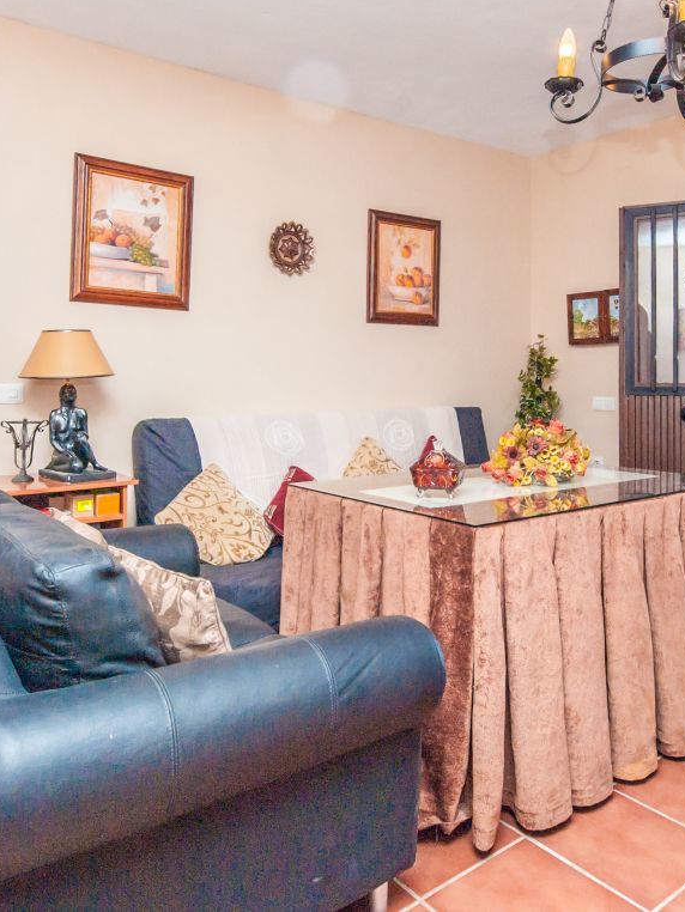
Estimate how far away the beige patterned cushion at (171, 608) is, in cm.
164.5
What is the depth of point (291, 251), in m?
4.451
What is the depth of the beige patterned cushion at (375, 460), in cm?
416.8
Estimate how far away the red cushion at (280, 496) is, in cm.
362.3
